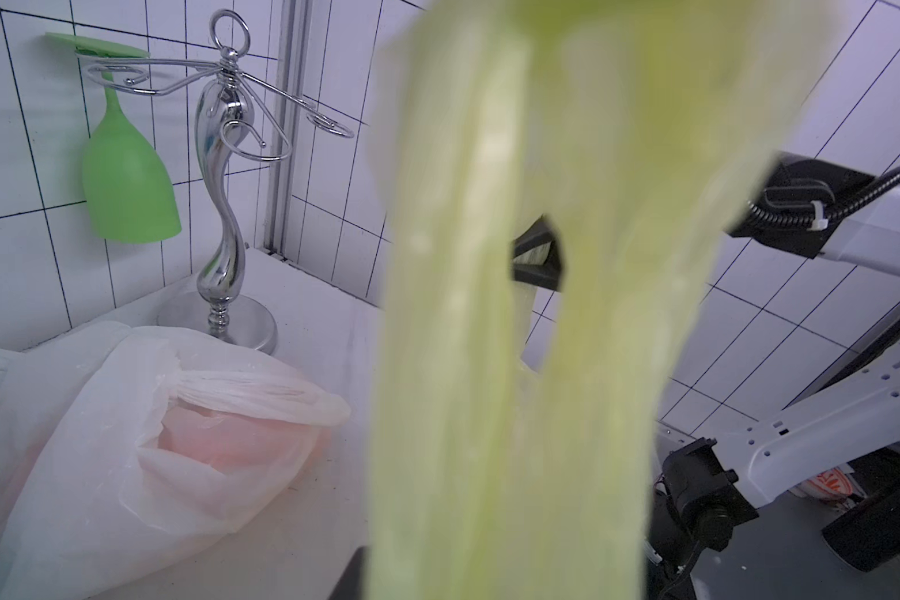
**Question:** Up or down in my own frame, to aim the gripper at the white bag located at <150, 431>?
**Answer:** For pointing at the white bag located at <150, 431>, the required vertical shift in the tool frame is down.

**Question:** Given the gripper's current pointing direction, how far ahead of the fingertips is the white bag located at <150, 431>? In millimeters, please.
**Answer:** Ignoring sideways offset, the white bag located at <150, 431> is ahead of the fingertips along the gripper's axis by 169 millimeters.

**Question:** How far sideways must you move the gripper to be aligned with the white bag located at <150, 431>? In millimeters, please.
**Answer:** To be in line with the white bag located at <150, 431>, the fingertips should slide 213 millimeters to the left.

